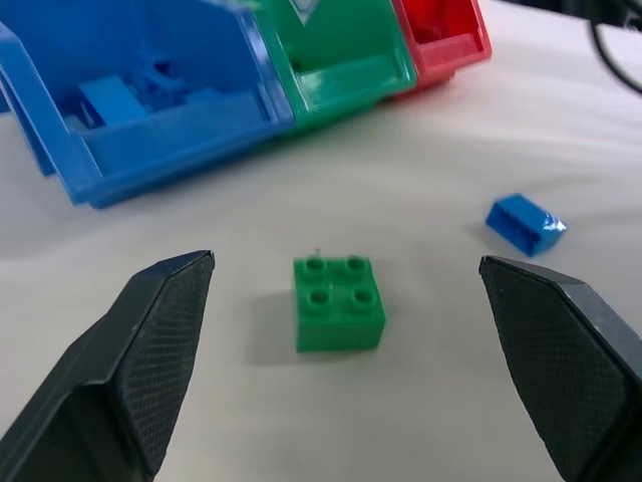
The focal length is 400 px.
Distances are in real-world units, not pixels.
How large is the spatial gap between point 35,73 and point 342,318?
171 mm

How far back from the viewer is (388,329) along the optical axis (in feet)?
0.496

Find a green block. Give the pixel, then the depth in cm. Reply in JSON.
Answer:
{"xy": [338, 302], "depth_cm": 14.3}

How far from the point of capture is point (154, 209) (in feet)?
0.649

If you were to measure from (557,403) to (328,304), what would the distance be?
0.078 metres

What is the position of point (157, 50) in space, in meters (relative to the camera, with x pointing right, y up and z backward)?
(-0.115, 0.136, -0.278)

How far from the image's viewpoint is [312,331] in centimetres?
13.8

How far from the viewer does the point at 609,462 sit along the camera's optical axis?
0.061m

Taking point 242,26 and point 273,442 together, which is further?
point 242,26

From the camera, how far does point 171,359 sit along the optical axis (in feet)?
0.240

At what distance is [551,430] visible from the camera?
73mm

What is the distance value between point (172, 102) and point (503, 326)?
0.233m

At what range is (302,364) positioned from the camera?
0.453 ft

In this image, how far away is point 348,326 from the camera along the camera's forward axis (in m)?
0.137

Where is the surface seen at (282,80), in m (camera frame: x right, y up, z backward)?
(-0.022, 0.092, -0.225)

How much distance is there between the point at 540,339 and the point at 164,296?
72 mm

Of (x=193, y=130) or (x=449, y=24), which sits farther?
(x=449, y=24)

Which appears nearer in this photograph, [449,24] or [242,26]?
[242,26]
